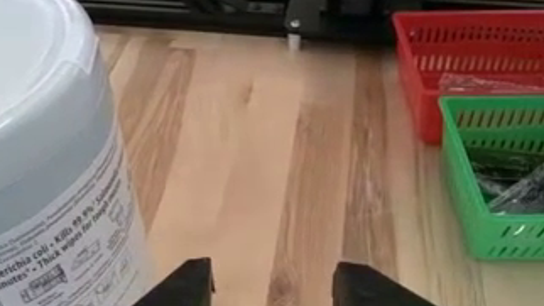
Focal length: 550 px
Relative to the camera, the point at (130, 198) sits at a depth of 20 cm.
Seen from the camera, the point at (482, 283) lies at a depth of 35 cm.
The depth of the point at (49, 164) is 15 cm.
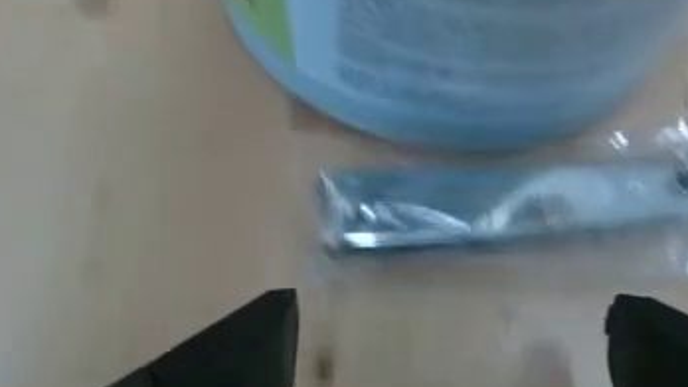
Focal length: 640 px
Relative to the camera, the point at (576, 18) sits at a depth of 9 cm.
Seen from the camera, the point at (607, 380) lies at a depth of 12 cm.
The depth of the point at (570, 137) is 13 cm.
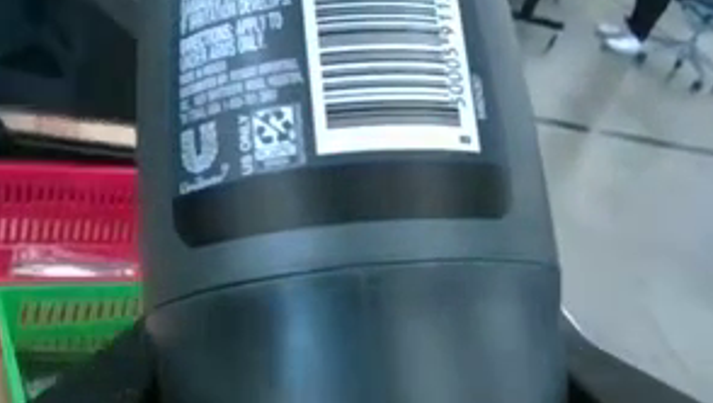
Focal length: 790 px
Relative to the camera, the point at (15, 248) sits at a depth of 49 cm.
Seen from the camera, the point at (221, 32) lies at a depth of 8 cm.
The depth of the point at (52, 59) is 18 cm.
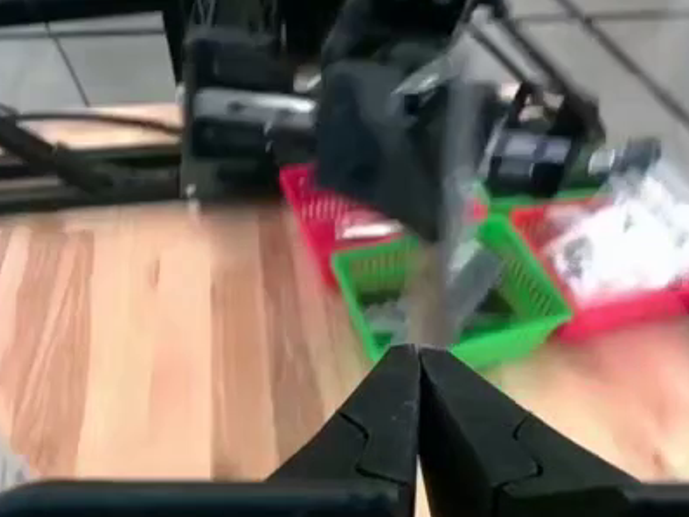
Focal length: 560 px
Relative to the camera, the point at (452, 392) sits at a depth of 8 cm.
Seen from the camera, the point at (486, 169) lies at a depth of 28 cm.
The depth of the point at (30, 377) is 42 cm.
